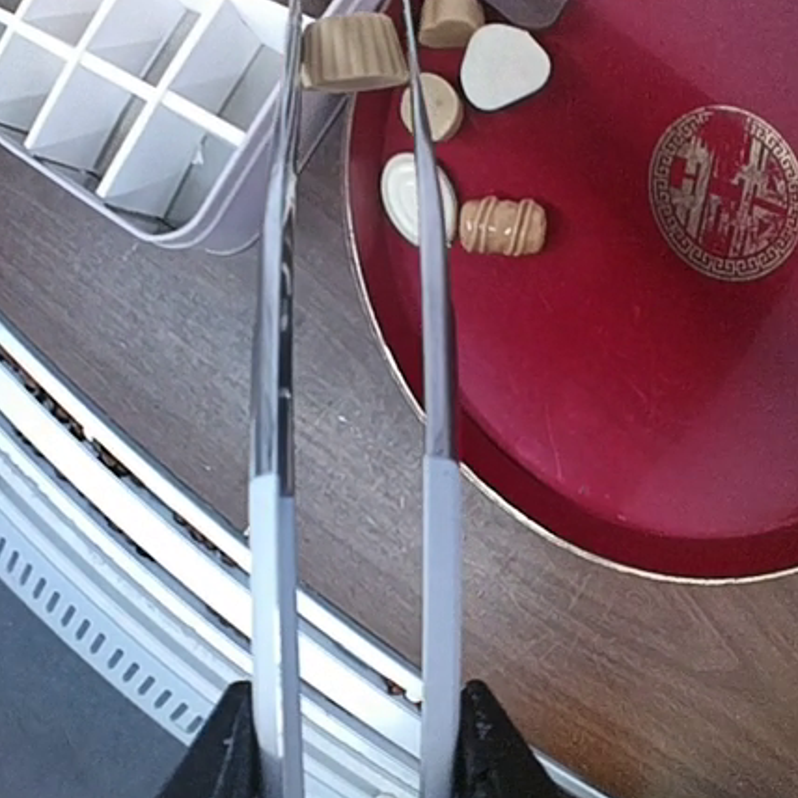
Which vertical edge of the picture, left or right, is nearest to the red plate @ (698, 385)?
right
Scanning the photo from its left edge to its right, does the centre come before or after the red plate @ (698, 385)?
before
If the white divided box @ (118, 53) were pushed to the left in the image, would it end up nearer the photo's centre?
no
